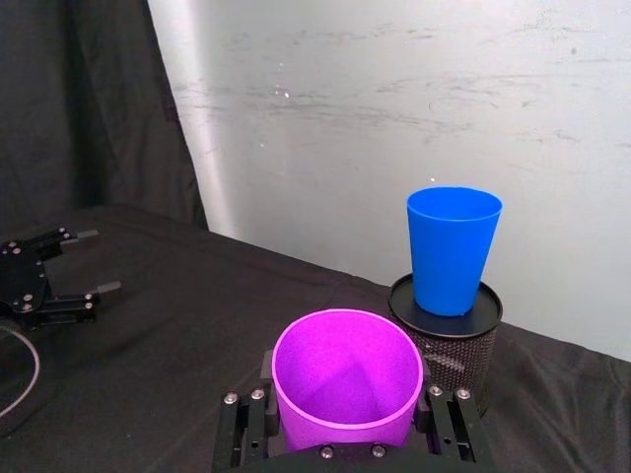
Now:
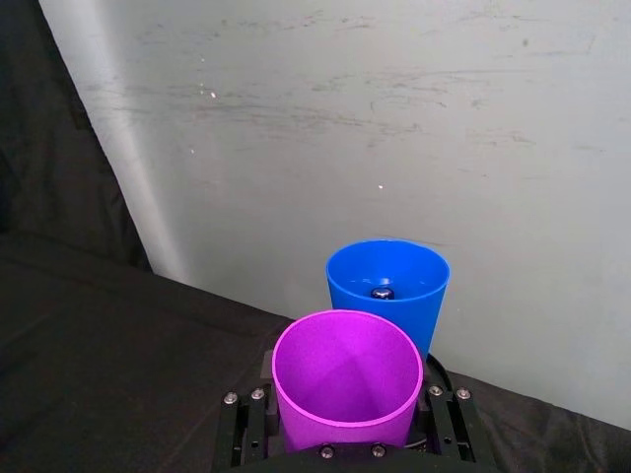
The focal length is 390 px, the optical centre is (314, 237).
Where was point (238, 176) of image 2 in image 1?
[301, 168]
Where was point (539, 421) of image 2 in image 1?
[572, 357]
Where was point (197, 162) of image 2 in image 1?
[265, 154]
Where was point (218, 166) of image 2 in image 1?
[284, 158]
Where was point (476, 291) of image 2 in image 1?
[517, 280]
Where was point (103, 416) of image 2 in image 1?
[205, 331]
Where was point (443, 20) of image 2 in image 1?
[499, 31]
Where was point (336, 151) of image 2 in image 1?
[394, 146]
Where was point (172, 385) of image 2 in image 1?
[259, 315]
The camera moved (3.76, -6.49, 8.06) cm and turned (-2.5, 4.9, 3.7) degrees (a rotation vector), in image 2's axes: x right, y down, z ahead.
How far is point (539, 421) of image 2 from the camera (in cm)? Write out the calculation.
Same point in image 1: (572, 357)
Lens distortion: small
With the camera's turn undone = (572, 357) rotated by (2.5, -4.9, -3.7) degrees = (530, 318)
Disparity in y = 318 - 421 = -103 px
Pixels from centre = 318 - 237 = 81 px
Depth = (focal length × move down - pixels from centre × move ahead) / disparity = (390 × (-6.49) - 81 × 8.06) / (-103) = (-2531.1 - 652.86) / (-103) = -3183.96 / (-103) = 30.9 cm
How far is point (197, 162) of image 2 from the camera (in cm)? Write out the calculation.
Same point in image 1: (265, 154)
Lens distortion: small
With the camera's turn undone = (265, 154) rotated by (2.5, -4.9, -3.7) degrees = (224, 139)
Disparity in x = 224 - 197 = 27 px
Pixels from centre = 224 - 314 = -90 px
Depth = (focal length × move right - pixels from centre × move ahead) / disparity = (390 × 3.76 - (-90) × 8.06) / 27 = (1466.4 - (-725.4)) / 27 = 2191.8 / 27 = 81.2 cm
